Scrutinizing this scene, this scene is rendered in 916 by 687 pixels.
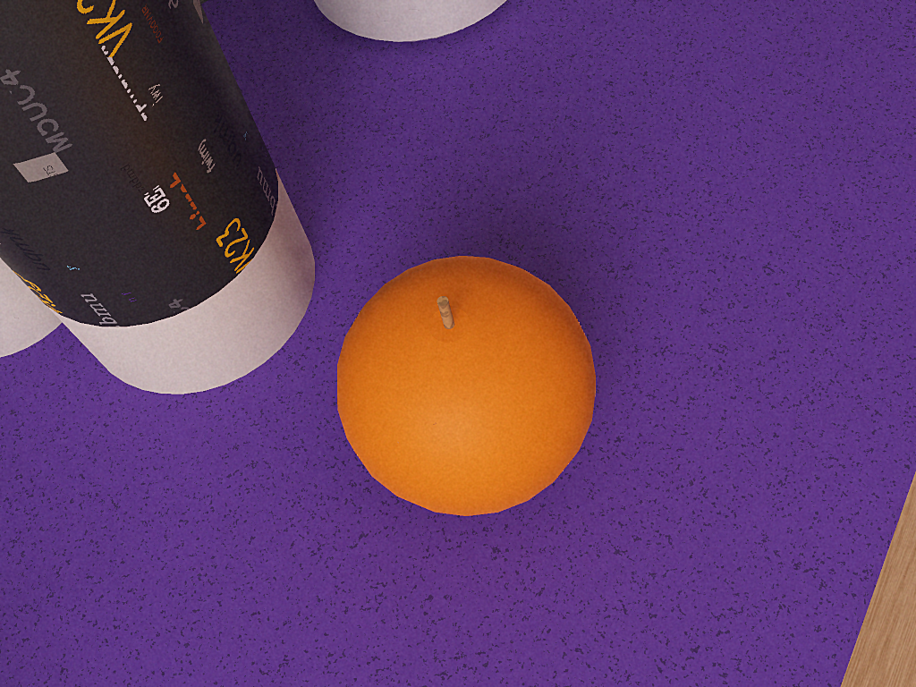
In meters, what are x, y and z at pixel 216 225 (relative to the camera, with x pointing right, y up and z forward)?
(-0.061, 0.030, 0.241)

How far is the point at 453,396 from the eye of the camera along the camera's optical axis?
8.36 inches

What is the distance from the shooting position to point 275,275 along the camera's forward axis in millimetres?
274

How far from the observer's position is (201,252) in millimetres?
242

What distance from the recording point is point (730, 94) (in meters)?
0.318

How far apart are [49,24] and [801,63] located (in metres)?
0.241

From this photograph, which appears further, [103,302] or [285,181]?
[285,181]

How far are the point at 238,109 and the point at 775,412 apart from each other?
162 millimetres

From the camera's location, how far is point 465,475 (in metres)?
0.218

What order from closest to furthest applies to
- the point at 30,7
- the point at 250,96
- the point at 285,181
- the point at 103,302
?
the point at 30,7 → the point at 103,302 → the point at 285,181 → the point at 250,96

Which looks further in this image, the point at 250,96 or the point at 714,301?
the point at 250,96

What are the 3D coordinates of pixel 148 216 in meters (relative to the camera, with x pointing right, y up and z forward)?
(-0.072, 0.030, 0.223)

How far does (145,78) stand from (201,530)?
12.6cm

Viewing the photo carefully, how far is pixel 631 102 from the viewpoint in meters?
0.322

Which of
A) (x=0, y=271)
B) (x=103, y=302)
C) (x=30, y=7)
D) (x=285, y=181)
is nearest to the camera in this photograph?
(x=30, y=7)

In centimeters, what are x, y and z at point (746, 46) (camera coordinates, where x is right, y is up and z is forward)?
(9.8, 10.1, 32.7)

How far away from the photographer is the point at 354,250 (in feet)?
1.007

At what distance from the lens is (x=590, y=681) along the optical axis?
233 mm

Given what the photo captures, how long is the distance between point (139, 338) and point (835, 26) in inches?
9.79

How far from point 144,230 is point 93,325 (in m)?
0.044

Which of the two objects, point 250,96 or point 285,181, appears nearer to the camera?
point 285,181

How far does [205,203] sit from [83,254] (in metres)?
0.031

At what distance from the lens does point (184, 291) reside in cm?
24.8
